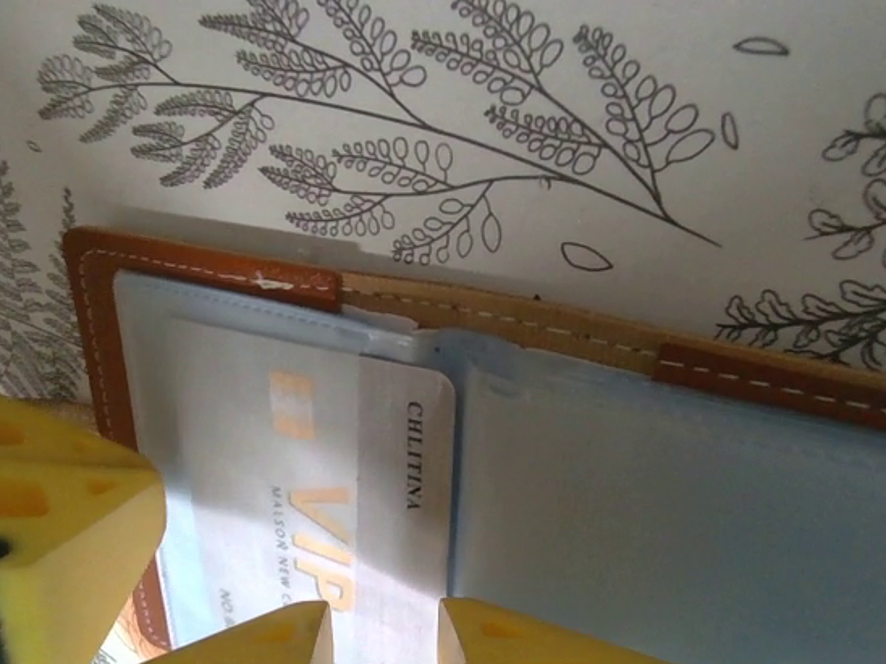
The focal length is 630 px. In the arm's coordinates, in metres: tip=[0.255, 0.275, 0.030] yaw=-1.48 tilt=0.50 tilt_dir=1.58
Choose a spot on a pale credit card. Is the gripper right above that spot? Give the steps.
Pale credit card: at (343, 469)
Going straight down, the gripper lands at: (420, 578)
Gap right in the image: about -0.014 m
Gap up in the image: about 0.016 m
Image right, in the arm's axes = (cos(yaw), sin(yaw)) = (cos(-1.48), sin(-1.48)) = (0.091, -0.996)
Image up, in the arm's axes = (-sin(yaw), cos(yaw)) = (0.996, 0.091)
Move = gap right * image right + gap up * image up = -0.014 * (0.091, -0.996) + 0.016 * (0.996, 0.091) = (0.015, 0.015) m
Goal = tip + move = (0.255, 0.275) + (0.015, 0.015) = (0.270, 0.290) m
Distance to move = sqrt(0.015^2 + 0.015^2) = 0.021 m
Lined up (within 0.02 m)? 0.021 >= 0.02, so no
